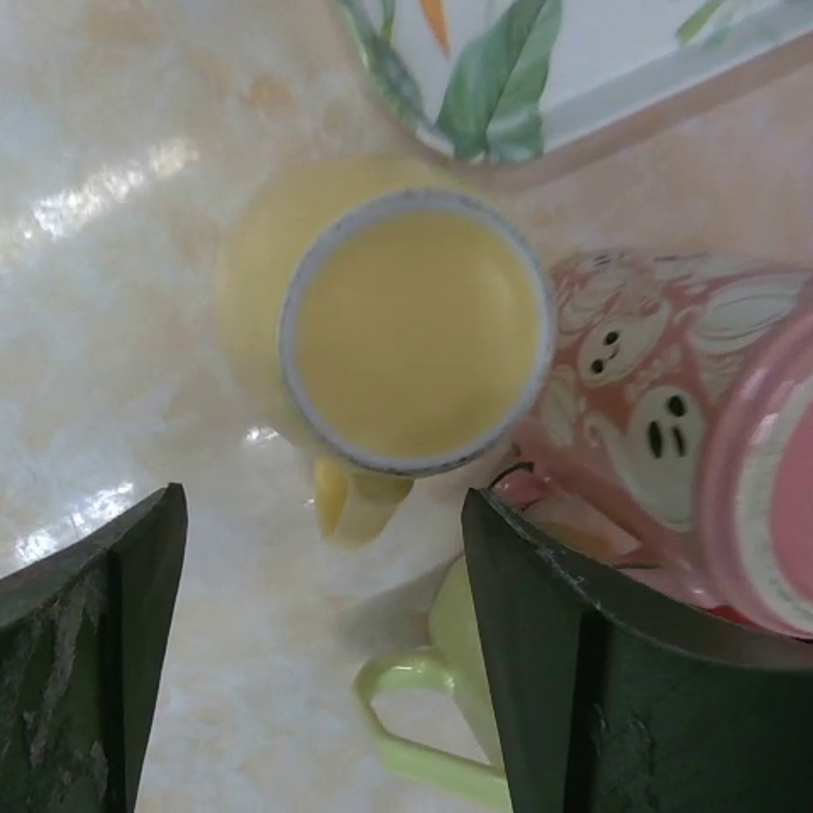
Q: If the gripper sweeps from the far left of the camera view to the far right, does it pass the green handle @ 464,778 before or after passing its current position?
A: after
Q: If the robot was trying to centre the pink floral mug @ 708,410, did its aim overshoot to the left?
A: yes
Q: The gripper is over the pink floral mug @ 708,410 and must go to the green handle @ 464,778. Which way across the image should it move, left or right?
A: left
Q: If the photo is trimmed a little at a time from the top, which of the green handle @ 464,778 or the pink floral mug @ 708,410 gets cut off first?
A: the pink floral mug
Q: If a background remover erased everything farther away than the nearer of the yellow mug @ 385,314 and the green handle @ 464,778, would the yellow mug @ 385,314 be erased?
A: no
